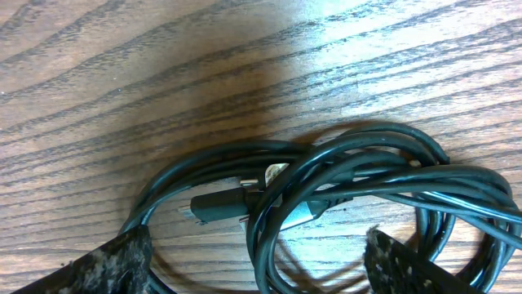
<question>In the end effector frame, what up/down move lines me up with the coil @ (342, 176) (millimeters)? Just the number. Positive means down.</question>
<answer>-18</answer>
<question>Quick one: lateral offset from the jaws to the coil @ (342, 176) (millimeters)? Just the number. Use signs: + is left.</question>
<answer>-32</answer>
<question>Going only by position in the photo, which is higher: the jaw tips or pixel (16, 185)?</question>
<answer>pixel (16, 185)</answer>
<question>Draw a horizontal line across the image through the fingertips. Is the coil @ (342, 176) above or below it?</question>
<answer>above</answer>
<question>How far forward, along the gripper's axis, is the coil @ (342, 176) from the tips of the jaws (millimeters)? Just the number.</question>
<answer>14</answer>
